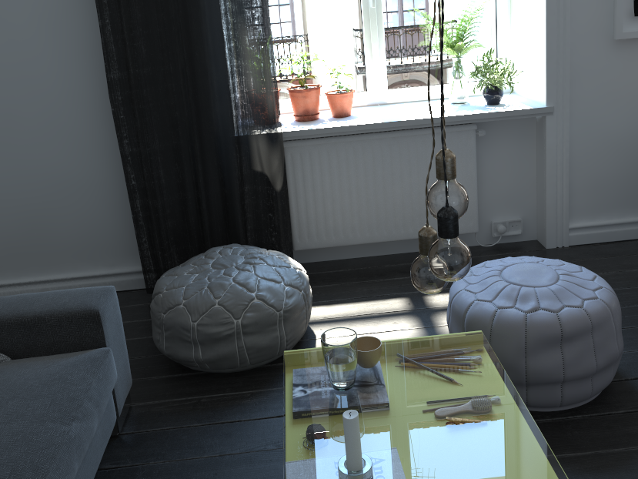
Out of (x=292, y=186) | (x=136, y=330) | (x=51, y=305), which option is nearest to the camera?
(x=51, y=305)

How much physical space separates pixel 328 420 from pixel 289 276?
8.92 m

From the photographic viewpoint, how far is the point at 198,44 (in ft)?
10.1

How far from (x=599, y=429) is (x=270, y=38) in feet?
6.87

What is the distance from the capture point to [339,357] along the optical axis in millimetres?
1803

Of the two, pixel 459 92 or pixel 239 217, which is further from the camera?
pixel 459 92

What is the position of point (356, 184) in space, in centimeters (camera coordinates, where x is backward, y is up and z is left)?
(-351, 29, -20)

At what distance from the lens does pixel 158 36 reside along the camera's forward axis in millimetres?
3045

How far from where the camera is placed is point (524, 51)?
3563 millimetres

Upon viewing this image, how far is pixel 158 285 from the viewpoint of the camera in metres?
2.83

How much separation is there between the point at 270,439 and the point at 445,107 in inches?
79.5

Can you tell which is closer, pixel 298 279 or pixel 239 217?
pixel 298 279

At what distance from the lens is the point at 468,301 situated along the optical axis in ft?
7.88

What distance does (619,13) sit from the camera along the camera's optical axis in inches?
126

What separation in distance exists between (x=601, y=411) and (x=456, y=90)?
1873 millimetres

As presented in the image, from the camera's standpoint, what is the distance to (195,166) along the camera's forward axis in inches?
128

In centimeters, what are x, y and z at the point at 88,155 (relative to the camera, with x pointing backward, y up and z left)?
(-336, 42, 115)

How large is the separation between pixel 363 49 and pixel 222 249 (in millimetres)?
1489

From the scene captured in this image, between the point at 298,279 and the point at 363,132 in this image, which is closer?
the point at 298,279

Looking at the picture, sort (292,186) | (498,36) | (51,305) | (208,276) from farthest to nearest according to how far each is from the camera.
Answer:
(498,36) → (292,186) → (208,276) → (51,305)

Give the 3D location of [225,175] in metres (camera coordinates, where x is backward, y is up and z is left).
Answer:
(-3.27, 0.31, 0.45)

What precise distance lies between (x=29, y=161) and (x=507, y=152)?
2.46 meters

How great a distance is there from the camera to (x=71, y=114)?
3.29 meters
